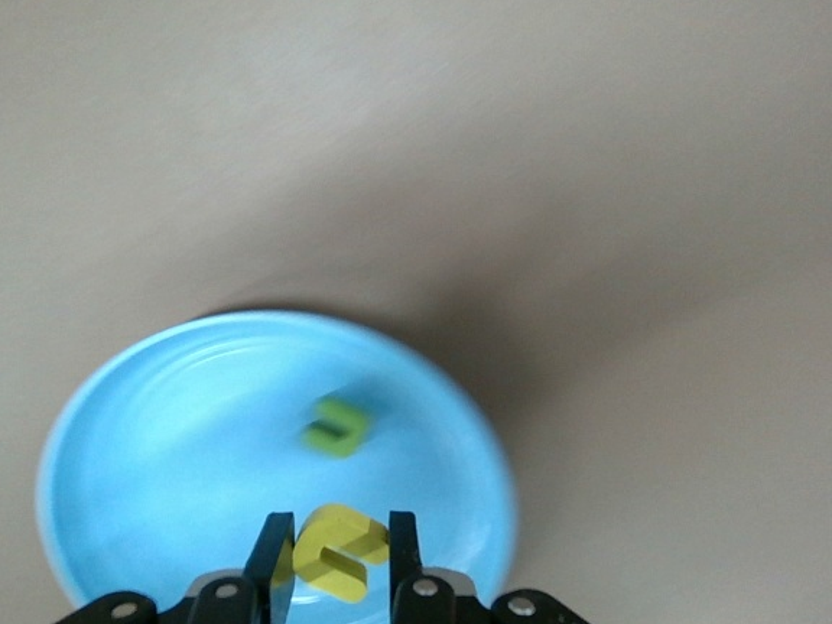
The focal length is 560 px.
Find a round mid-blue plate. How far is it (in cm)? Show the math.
Position in the image: (175, 449)
Edge pixels: (43, 463), (502, 454)
Apparent span = sqrt((502 - 43)**2 + (463 - 454)**2) = 459 px
Physical span ~ 18.4 cm
Depth = focal length * physical span / apparent span = 560 * 18.4 / 459 = 22.4 cm
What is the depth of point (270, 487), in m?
0.249
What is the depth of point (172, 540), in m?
0.256
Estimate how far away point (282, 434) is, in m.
0.240
